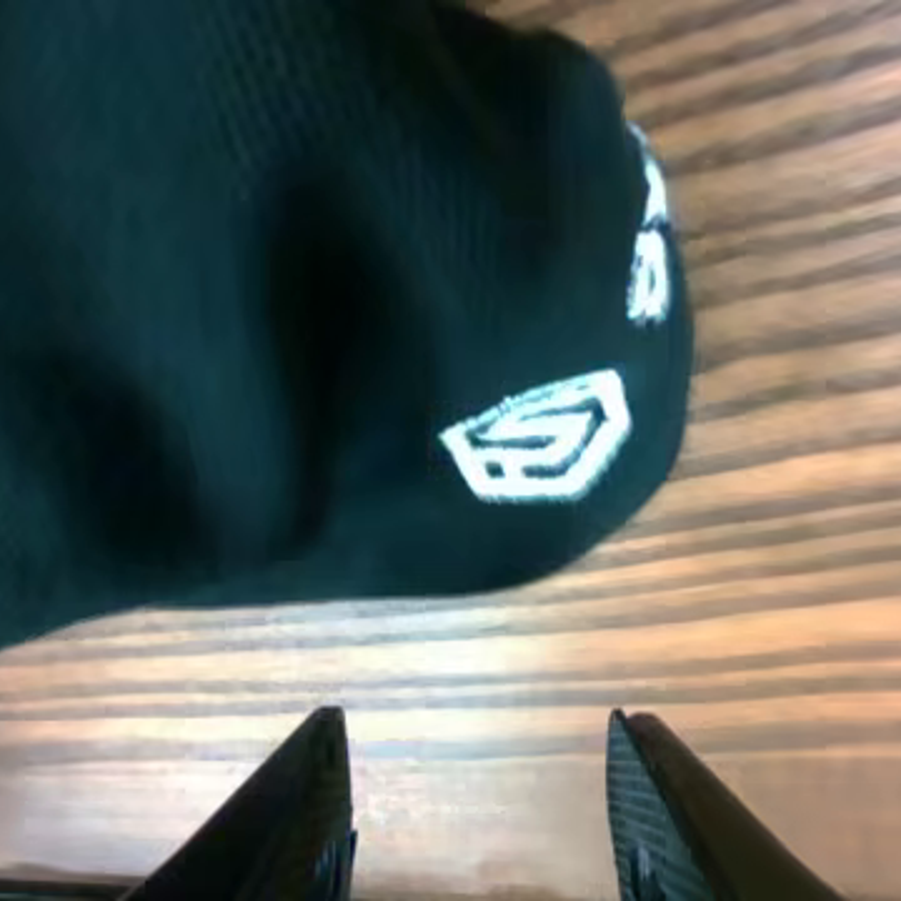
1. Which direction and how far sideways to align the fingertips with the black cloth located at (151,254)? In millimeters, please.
Maybe 40 millimeters left.
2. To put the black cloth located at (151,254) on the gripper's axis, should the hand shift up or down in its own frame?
The gripper should go up.
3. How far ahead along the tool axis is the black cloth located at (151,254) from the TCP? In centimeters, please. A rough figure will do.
Roughly 2 centimeters.
